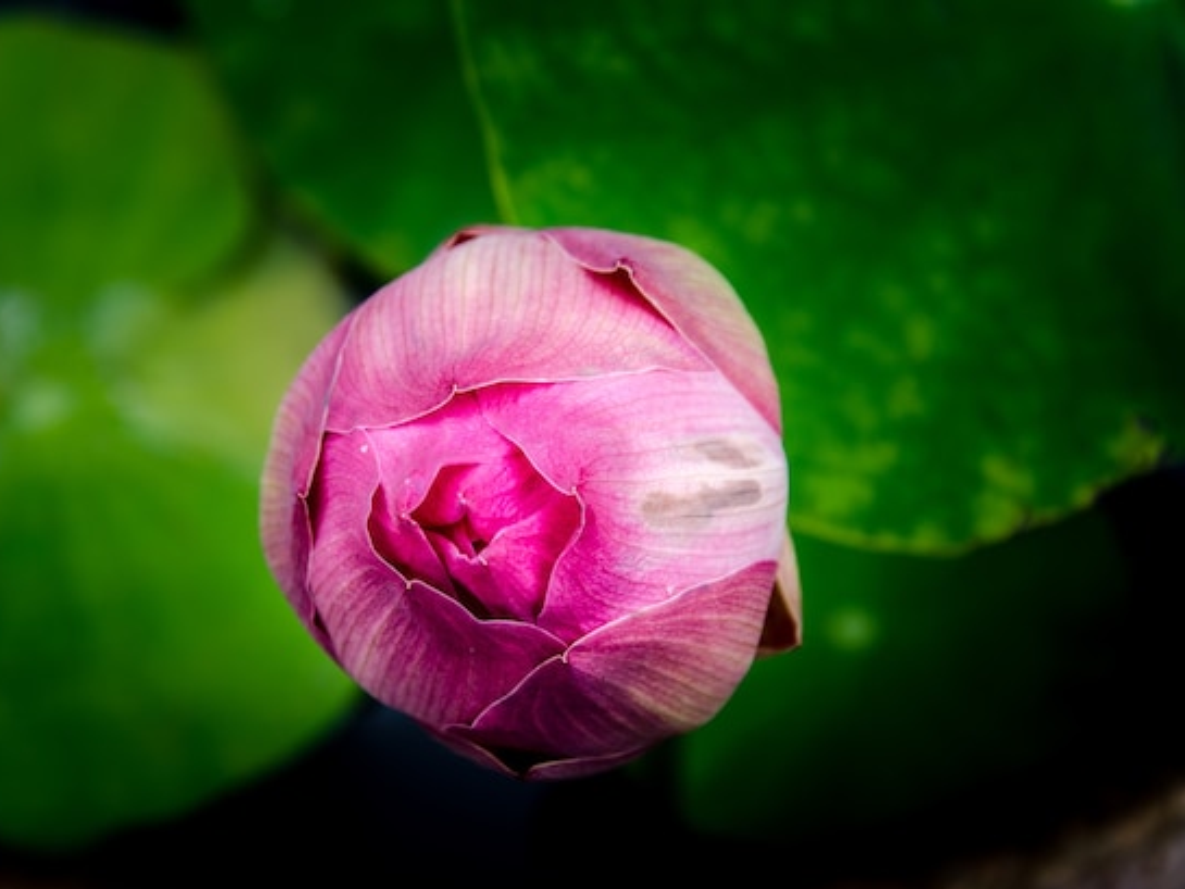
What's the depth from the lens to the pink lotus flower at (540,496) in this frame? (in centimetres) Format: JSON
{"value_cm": 22.5}
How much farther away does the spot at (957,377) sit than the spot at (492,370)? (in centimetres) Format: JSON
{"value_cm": 8.5}
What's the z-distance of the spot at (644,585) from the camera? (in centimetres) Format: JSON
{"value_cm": 22.7}
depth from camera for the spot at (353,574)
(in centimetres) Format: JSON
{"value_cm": 22.8}
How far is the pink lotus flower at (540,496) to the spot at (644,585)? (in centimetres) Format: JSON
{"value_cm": 1.6}
